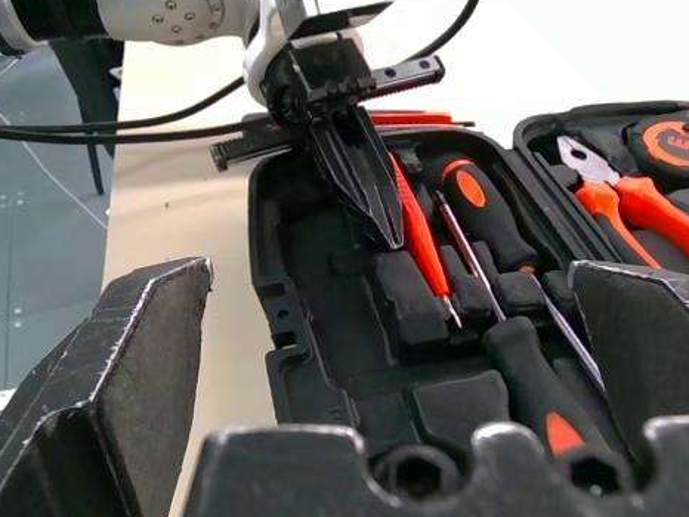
### the spot at pixel (561,127) or the spot at pixel (438,198) nearer to camera
the spot at pixel (438,198)

### Tell me how far into the scene the spot at pixel (349,514) sits, measured from the camera. Round it. Write numbers in words.
four centimetres

### Camera-to-spot at pixel (596,130) range? Round it. Write numbers in words.
thirty-five centimetres

### Range to the spot at pixel (104,383)? Round it. Write numbers in words.
six centimetres

### Find the distance between the spot at pixel (661,253) and the spot at pixel (527,347). Round it. Write numbers in words.
ten centimetres

